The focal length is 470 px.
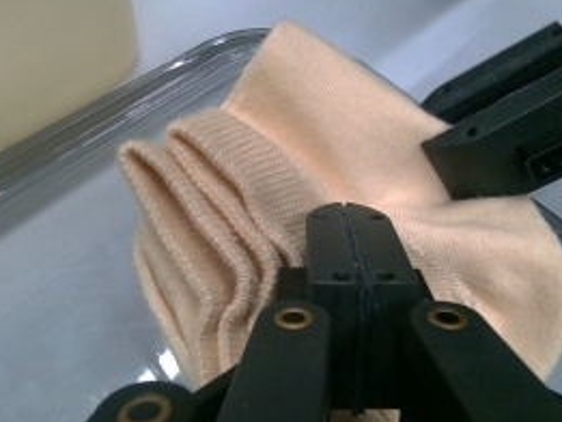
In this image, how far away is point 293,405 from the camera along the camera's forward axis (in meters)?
0.044

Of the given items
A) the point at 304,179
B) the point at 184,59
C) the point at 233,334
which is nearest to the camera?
the point at 233,334

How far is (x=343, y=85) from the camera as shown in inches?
4.06

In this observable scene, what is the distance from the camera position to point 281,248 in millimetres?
86

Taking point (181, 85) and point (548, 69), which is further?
point (181, 85)

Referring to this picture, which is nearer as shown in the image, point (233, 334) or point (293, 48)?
point (233, 334)

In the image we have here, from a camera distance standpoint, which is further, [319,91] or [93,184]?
[93,184]

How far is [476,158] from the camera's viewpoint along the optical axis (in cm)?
9.6

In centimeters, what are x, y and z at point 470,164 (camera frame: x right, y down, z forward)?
(4.0, -1.0, 9.7)

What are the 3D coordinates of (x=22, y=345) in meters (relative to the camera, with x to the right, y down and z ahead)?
(-0.061, 0.032, 0.111)

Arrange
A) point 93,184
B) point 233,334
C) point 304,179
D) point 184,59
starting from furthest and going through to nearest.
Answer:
point 184,59
point 93,184
point 304,179
point 233,334

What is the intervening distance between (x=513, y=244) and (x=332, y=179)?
0.128ft

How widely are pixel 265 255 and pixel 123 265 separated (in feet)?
0.175

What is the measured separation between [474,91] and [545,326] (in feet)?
0.179

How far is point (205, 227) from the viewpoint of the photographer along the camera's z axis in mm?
85

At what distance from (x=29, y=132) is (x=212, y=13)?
78mm

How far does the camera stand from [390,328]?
64 millimetres

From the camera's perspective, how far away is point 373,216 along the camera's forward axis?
3.45 inches

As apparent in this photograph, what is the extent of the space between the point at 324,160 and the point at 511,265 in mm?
44

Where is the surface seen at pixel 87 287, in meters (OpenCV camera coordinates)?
(-0.049, 0.019, 0.119)

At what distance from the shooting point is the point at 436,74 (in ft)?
0.527

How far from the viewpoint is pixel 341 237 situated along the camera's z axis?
0.079 meters
